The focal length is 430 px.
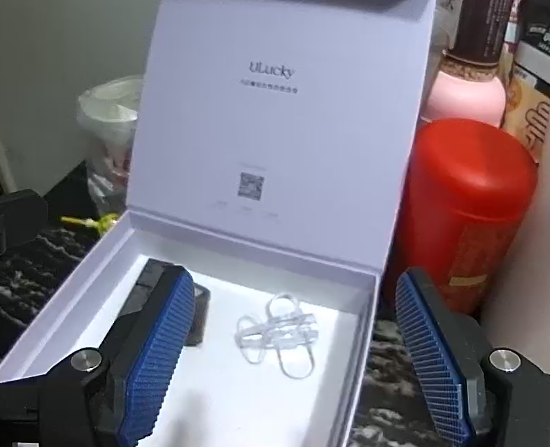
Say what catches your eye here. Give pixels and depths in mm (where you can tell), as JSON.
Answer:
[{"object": "white gift box", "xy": [346, 389]}, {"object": "red canister", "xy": [464, 199], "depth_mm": 259}]

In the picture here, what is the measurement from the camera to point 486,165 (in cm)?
26.1

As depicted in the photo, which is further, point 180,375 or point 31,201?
point 180,375

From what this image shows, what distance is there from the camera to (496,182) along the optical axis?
25.2cm

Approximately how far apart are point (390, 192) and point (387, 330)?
12.2 cm

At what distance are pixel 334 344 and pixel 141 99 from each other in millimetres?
255

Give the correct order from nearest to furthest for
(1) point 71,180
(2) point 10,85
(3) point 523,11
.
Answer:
1. (3) point 523,11
2. (1) point 71,180
3. (2) point 10,85

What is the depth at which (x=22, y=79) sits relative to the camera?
66.2 cm

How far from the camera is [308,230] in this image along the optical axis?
323 mm

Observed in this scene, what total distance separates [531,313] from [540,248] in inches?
1.68

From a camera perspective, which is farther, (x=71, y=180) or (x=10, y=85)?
(x=10, y=85)

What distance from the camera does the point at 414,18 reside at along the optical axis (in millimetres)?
270

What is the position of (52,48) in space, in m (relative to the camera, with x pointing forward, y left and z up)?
(0.592, 0.369, 0.270)

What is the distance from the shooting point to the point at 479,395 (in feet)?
0.23

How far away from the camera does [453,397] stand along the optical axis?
0.07 metres

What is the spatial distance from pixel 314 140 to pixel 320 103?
1.05 inches

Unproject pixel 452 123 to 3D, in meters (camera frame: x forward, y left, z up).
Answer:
(0.298, -0.133, 0.073)

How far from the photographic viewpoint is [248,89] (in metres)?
0.31
